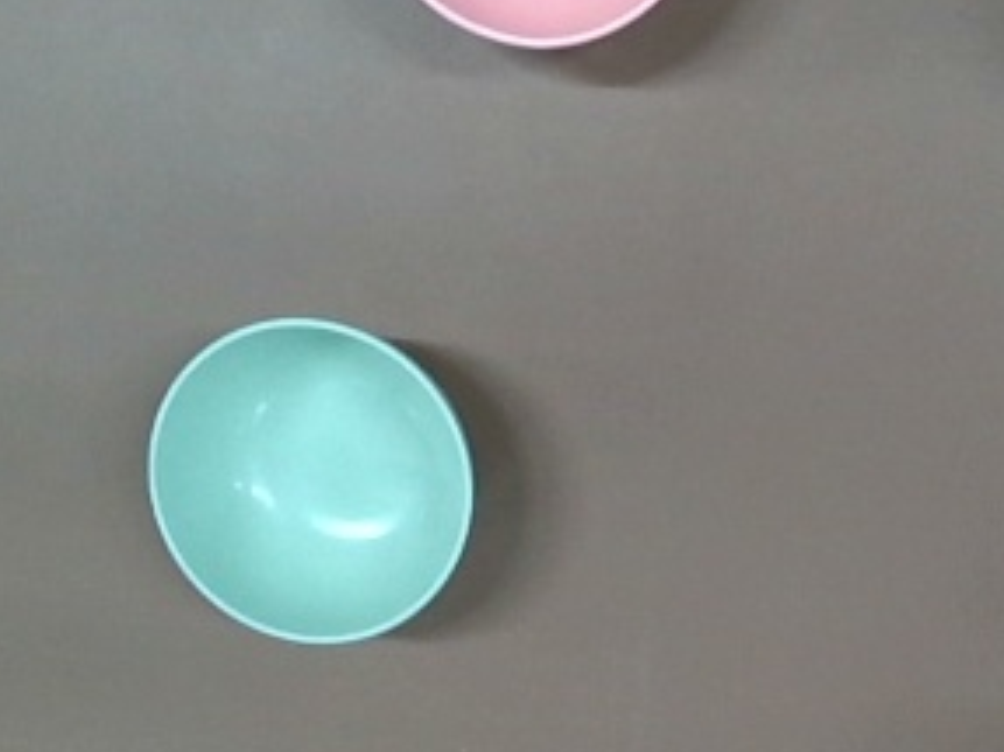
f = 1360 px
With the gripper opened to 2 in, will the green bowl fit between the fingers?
No
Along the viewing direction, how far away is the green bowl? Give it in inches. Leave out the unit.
23.5
